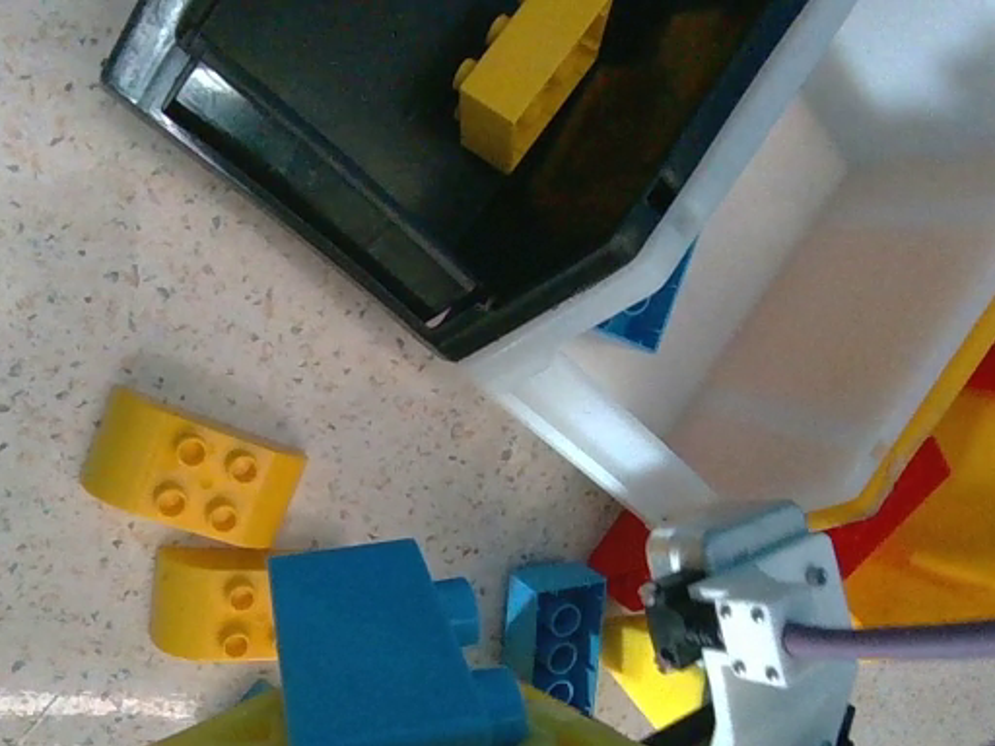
<question>To pick up the yellow brick @ (199,476), how wide is it across, in centimetres? Answer in a sentence.</question>
<answer>The yellow brick @ (199,476) is approximately 3.2 cm in width.</answer>
<question>what length is the yellow brick @ (199,476)
Answer in centimetres. Answer in a sentence.</question>
<answer>End to end, the yellow brick @ (199,476) spans about 6.0 cm.</answer>
<question>From this vantage point, how far off is the blue brick @ (554,616), in centimetres? Answer in a sentence.</question>
<answer>In camera coordinates, the blue brick @ (554,616) has a depth of 28.1 cm.</answer>
<question>Let me check the distance from the yellow brick @ (199,476) to the blue brick @ (554,616). Answer in centimetres. Answer in a sentence.</question>
<answer>The estimated distance from the blue brick @ (554,616) to the yellow brick @ (199,476) is 14.1 cm.</answer>
<question>Can you tell how far the yellow brick @ (199,476) is from the camera, in centimetres? Answer in a sentence.</question>
<answer>Relative to the camera, the yellow brick @ (199,476) sits at a depth of 22.1 cm.</answer>
